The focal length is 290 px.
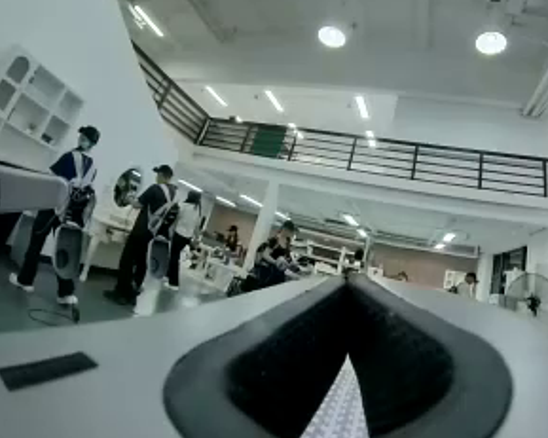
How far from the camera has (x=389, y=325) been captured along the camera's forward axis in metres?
0.090

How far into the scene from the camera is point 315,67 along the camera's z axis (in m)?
5.820

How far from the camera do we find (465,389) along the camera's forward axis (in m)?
0.055

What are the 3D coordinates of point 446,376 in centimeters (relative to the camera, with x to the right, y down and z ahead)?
(4.1, 4.3, 6.4)

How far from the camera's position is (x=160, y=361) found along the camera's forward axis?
7.0 cm

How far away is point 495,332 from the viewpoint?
2.48 inches

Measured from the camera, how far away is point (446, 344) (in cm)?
6.7

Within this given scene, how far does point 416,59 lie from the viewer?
5.073 m

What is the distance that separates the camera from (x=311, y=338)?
9.6cm

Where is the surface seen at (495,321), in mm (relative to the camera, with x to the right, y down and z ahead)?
(59, 32, 66)

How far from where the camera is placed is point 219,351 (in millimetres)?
75
